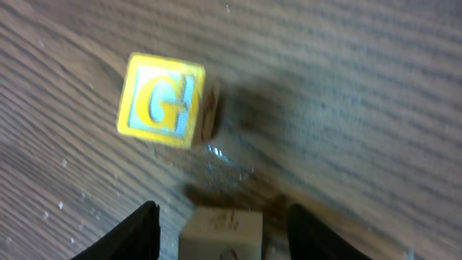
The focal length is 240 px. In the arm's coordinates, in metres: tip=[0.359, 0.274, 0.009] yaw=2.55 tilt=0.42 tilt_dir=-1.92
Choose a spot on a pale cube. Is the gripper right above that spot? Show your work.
Pale cube: at (220, 232)
Spot straight below the gripper: (228, 215)
Offset right in the image: about -0.002 m
Offset up in the image: about -0.003 m
Image right, in the arm's axes = (cos(yaw), sin(yaw)) = (cos(2.55), sin(2.55)) = (-0.830, 0.558)
Image up, in the arm's axes = (-sin(yaw), cos(yaw)) = (-0.558, -0.830)
Move = offset right * image right + offset up * image up = -0.002 * (-0.830, 0.558) + (-0.003) * (-0.558, -0.830) = (0.003, 0.001) m
New position = tip + move = (0.359, 0.274) + (0.003, 0.001) = (0.362, 0.275) m
Length of the move = sqrt(0.003^2 + 0.001^2) = 0.003 m
Lined up (within 0.02 m)? 0.003 < 0.02, so yes
